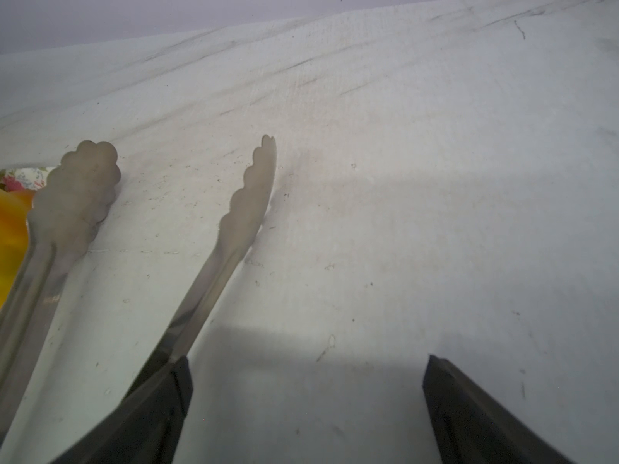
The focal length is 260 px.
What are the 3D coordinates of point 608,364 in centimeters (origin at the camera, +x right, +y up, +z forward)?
(11.2, -4.6, 10.1)

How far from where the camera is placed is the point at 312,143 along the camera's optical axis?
188 millimetres

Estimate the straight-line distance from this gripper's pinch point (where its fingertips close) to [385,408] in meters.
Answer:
0.033

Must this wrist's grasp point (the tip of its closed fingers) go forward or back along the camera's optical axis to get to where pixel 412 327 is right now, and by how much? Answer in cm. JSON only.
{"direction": "forward", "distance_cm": 1.9}

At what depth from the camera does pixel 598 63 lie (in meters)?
0.203

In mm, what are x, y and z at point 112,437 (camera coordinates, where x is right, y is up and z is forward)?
(-46, -45, 61)

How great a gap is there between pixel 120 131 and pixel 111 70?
14.8cm

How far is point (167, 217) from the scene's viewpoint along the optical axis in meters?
0.164

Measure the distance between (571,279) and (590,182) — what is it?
0.210ft

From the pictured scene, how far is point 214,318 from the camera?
126 mm

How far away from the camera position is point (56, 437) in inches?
4.14

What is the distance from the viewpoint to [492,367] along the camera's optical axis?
104 mm

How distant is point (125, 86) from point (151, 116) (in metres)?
0.085

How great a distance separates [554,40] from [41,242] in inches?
15.92

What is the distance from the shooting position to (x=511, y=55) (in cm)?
22.3

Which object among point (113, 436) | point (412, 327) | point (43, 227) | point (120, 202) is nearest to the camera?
point (113, 436)

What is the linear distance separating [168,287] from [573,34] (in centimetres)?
37.2

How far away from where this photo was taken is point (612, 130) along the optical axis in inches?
6.46

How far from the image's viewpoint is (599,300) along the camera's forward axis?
4.45 inches

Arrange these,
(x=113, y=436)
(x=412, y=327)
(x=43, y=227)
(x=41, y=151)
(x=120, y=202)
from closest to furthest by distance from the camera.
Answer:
(x=113, y=436) → (x=412, y=327) → (x=43, y=227) → (x=120, y=202) → (x=41, y=151)

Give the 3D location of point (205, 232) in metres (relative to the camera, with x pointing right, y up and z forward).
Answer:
(-0.062, 0.000, 0.154)

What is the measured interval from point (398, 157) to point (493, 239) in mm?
70

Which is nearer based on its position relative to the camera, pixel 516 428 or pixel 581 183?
pixel 516 428

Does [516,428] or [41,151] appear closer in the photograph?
[516,428]

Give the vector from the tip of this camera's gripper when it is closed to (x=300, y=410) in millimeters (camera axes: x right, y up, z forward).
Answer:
(-2, -16, 6)

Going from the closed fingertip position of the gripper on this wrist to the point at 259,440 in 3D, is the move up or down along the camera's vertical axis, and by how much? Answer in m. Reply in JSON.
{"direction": "down", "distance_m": 0.024}

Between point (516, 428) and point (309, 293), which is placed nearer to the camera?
point (516, 428)
